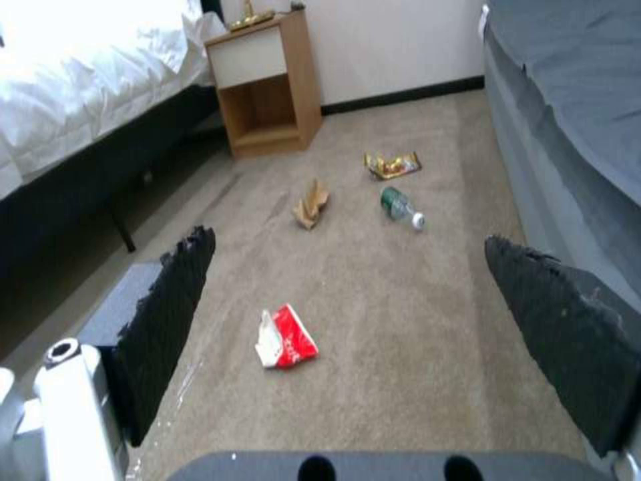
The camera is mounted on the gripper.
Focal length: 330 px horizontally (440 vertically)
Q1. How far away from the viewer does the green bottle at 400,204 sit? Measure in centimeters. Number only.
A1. 92.7

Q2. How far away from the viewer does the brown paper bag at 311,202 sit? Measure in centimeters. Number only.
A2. 107.3

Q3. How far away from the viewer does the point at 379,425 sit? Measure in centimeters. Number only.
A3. 54.6

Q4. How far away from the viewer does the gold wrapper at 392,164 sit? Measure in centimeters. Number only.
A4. 118.4

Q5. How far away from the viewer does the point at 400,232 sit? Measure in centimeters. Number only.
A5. 91.9

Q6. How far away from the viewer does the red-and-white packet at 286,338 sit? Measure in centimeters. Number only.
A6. 71.0

